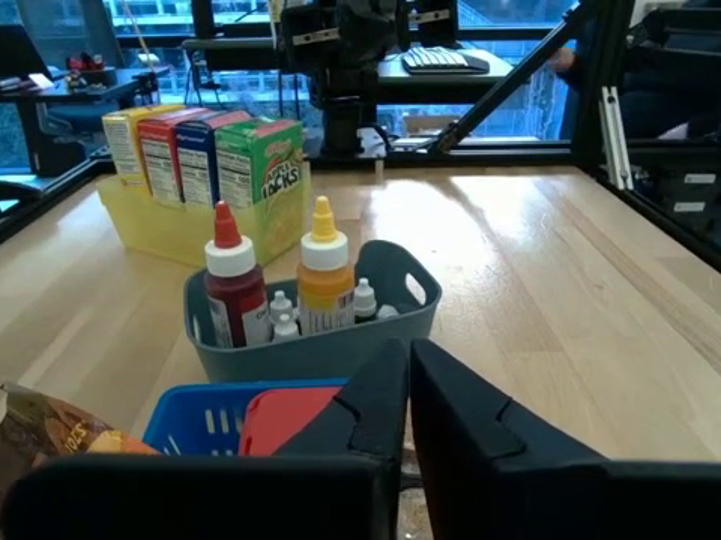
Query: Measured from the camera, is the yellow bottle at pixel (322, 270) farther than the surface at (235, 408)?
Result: Yes
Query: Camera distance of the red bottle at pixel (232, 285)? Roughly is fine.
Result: Approximately 278 mm
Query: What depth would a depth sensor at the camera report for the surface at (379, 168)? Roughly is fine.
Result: Approximately 700 mm
